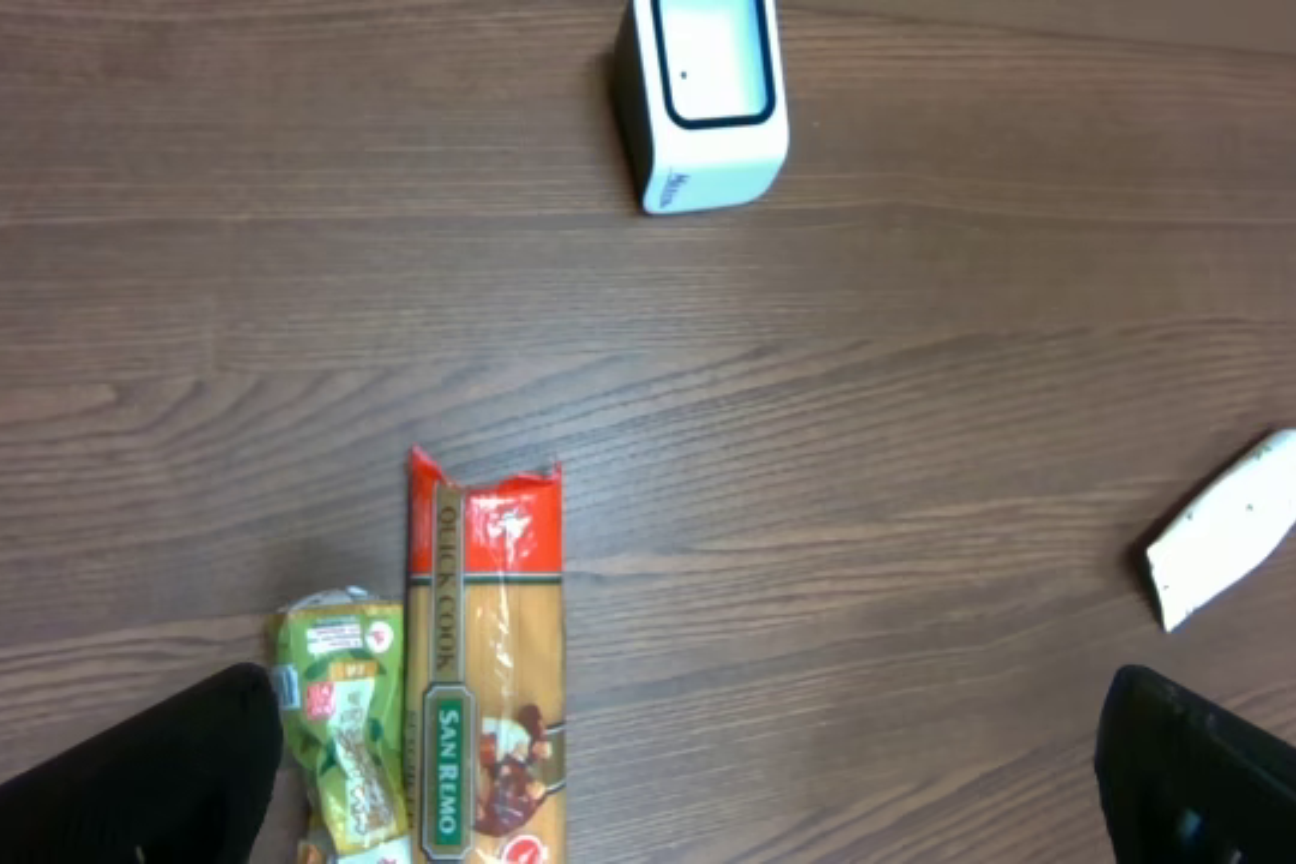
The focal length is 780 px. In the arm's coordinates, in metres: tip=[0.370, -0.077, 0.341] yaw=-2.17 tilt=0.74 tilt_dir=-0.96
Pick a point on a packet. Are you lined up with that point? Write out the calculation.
Packet: pixel (488, 560)
Spot straight below the gripper: (474, 637)
Gap right in the image ~ 0.005 m
Gap up in the image ~ 0.037 m
Image right, in the arm's axes = (cos(yaw), sin(yaw)) = (cos(-2.17), sin(-2.17)) = (-0.564, -0.826)
Image up, in the arm's axes = (-sin(yaw), cos(yaw)) = (0.826, -0.564)
Move = gap right * image right + gap up * image up = 0.005 * (-0.564, -0.826) + 0.037 * (0.826, -0.564) = (0.028, -0.025) m
Goal = tip + move = (0.370, -0.077) + (0.028, -0.025) = (0.398, -0.102) m
Length of the move = sqrt(0.028**2 + (-0.025)**2) = 0.038 m
Lined up (within 0.02 m)? 0.038 >= 0.02, so no
